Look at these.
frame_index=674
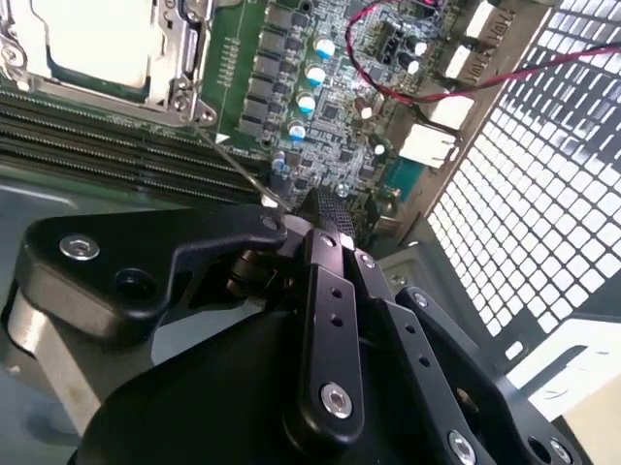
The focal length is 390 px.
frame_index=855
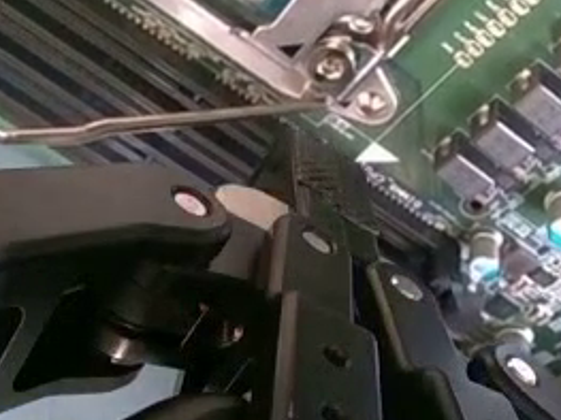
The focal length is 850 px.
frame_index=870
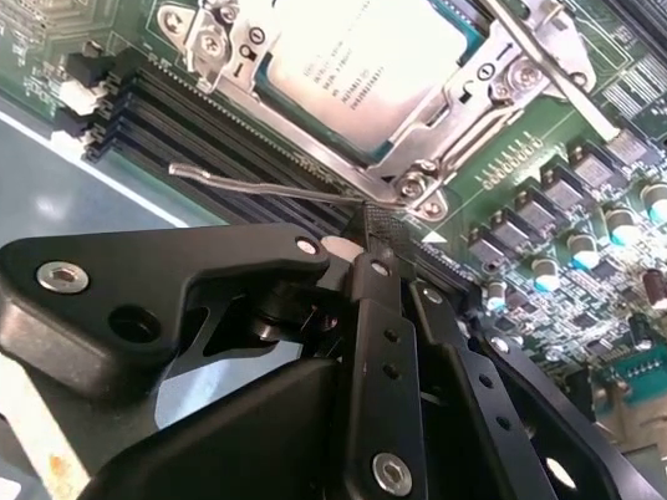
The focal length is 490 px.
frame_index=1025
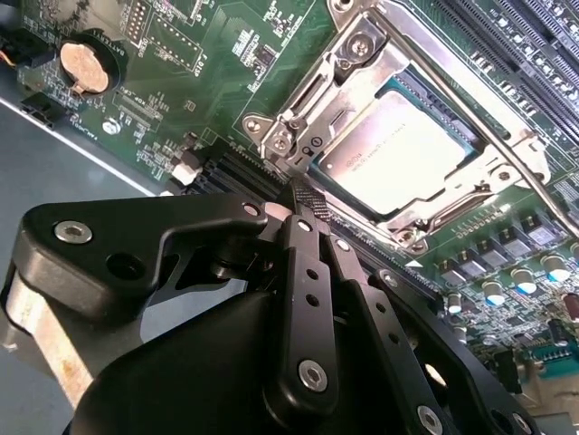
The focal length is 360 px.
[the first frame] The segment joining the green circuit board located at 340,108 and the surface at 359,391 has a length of 15.5 cm.
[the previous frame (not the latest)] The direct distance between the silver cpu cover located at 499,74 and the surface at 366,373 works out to 8.5 cm.
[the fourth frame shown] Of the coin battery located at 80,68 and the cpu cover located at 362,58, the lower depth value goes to the cpu cover.
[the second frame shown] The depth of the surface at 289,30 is 14.7 cm.
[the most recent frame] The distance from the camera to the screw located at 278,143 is 14.3 cm.
